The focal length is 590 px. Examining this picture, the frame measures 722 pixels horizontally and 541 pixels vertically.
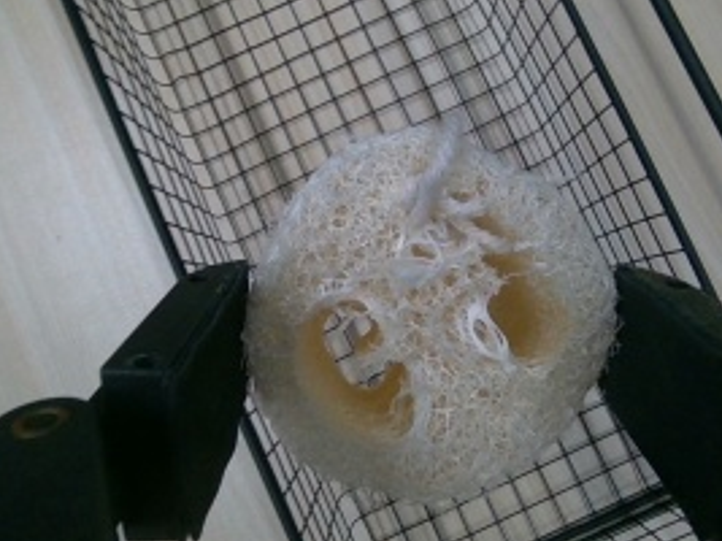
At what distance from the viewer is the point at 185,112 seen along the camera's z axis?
10.51 inches

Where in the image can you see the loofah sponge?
(434, 366)

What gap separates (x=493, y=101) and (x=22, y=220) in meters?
0.220

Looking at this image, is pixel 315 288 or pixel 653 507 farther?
pixel 653 507

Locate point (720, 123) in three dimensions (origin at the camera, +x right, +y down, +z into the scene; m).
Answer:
(0.158, -0.065, 0.253)

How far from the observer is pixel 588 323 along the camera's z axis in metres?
0.083

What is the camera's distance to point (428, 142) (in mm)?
82

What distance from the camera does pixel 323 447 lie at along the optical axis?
0.087 meters

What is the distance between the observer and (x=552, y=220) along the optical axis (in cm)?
8.2

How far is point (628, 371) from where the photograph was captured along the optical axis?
87 millimetres

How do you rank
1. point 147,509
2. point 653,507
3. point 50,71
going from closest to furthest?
point 147,509
point 653,507
point 50,71

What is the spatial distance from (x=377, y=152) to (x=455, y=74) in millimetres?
196

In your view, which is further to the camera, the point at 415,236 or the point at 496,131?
the point at 496,131

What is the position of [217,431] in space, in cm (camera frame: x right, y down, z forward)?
(-1.9, 2.2, 8.1)

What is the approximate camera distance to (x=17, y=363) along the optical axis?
0.265 meters

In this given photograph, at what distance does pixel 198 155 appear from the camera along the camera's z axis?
266 mm

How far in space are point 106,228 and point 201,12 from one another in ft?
0.354

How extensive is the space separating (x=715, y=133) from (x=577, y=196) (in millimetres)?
67
